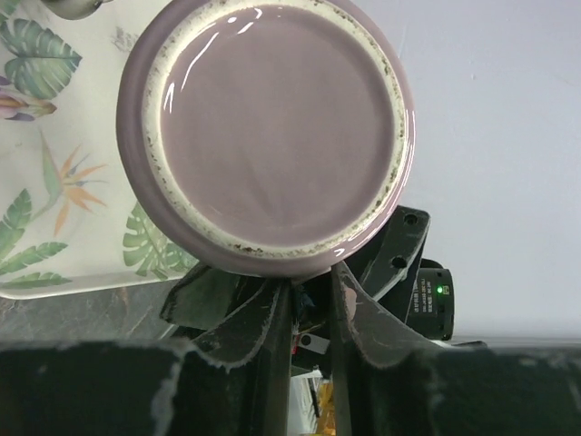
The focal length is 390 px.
Compute the depth of the surface at 394,135 in camera coordinates. (Unit: centimetres) Answer in JSON.
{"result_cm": 10.4}
Find the distance between the surface at 27,135 and the surface at 326,190. (Unit: centimetres) Answer in JSON.
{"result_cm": 27.9}
Can you tell how far the surface at 477,27 is from the camera? (Unit: centimetres) Answer in JSON.
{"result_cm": 53.1}
Any idea how far the surface at 13,108 is from the surface at 363,29? (Unit: centimetres) Answer in JSON.
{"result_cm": 28.3}
What depth does the camera see the surface at 326,190 at? (Unit: centimetres) Answer in JSON.
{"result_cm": 10.5}
What's the camera's distance to the surface at 363,29? (Unit: centimetres) Answer in JSON.
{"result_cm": 9.8}
Depth reading at the surface at 23,322? (Unit: centimetres) Answer in JSON.
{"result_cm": 28.9}
Give me the direct distance from the surface at 23,322 to the surface at 477,27. (Unit: centimetres) Answer in JSON.
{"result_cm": 61.6}
